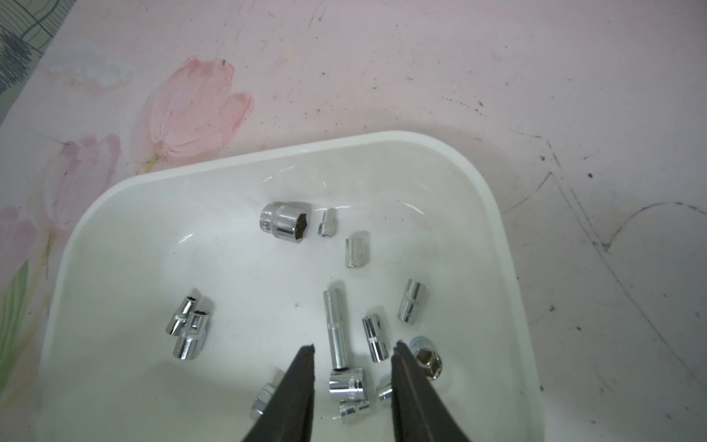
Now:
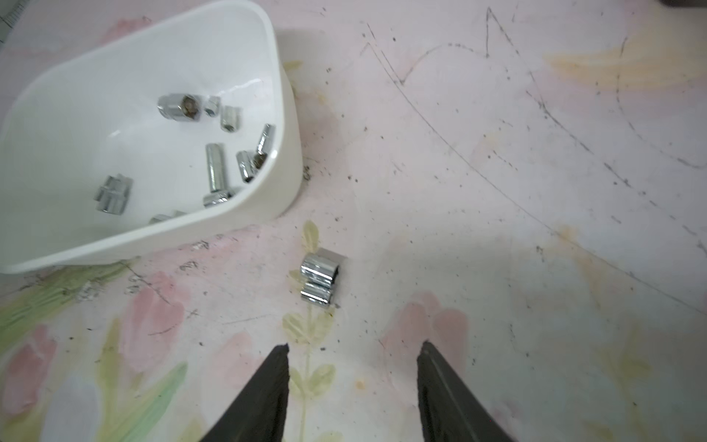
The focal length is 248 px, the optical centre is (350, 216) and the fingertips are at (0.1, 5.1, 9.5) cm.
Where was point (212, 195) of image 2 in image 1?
[340, 382]
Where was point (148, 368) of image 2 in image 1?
out of view
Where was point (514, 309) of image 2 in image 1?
out of view
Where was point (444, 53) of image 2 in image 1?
[667, 213]
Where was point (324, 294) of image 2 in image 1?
out of view
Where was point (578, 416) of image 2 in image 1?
out of view
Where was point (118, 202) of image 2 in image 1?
[198, 343]
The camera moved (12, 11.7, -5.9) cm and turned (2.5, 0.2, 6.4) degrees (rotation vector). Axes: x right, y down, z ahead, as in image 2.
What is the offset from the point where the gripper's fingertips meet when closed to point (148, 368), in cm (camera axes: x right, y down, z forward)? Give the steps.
In image 1: out of view, so can't triangulate
Depth: about 19.9 cm
Right of the camera: about -16.3 cm
Down from the camera: about 11.4 cm
From the fingertips = (right, down, depth) - fingertips = (-16.3, 11.4, 19.9) - (0.1, 5.1, 9.5) = (-16.4, 6.3, 10.4) cm
Between the fingers? no
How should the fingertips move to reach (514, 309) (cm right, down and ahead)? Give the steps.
In image 1: out of view, so can't triangulate
Depth: about 16.0 cm
Right of the camera: about 10.6 cm
Down from the camera: about 5.6 cm
From the fingertips = (right, down, depth) - fingertips = (10.6, 5.6, 16.0) - (0.1, 5.1, 9.5) = (10.5, 0.5, 6.5) cm
Between the fingers? no
